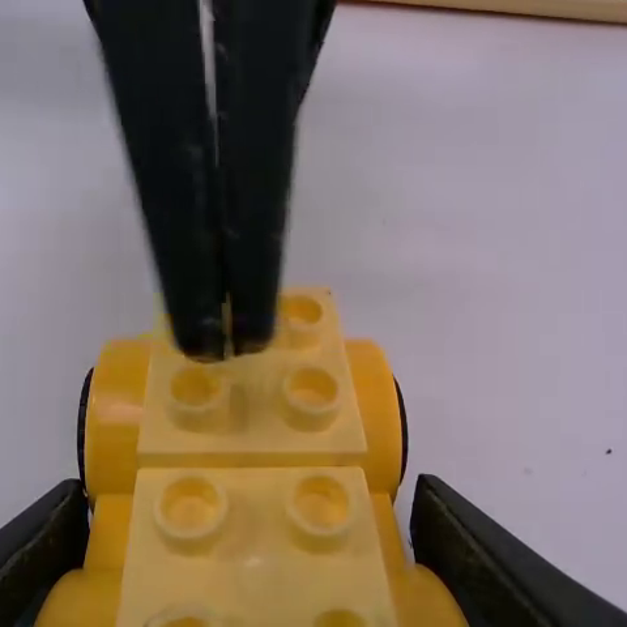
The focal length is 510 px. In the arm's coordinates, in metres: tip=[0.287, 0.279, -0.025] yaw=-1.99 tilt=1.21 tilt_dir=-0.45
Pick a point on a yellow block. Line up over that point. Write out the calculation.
Yellow block: pixel (254, 446)
Going straight down, the gripper lands at: (252, 507)
Error right in the image ≈ -0.002 m
Error up in the image ≈ -0.002 m
Image right, in the arm's axes = (cos(yaw), sin(yaw)) = (cos(-1.99), sin(-1.99)) = (-0.407, -0.913)
Image up, in the arm's axes = (-sin(yaw), cos(yaw)) = (0.913, -0.407)
Move = error right × image right + error up × image up = -0.002 × (-0.407, -0.913) + (-0.002) × (0.913, -0.407) = (-0.001, 0.003) m
Goal = tip + move = (0.287, 0.279) + (-0.001, 0.003) = (0.286, 0.282) m
Distance to move = √((-0.001)² + 0.003²) = 0.003 m
Already lined up (within 0.02 m)? 0.003 < 0.02, so yes
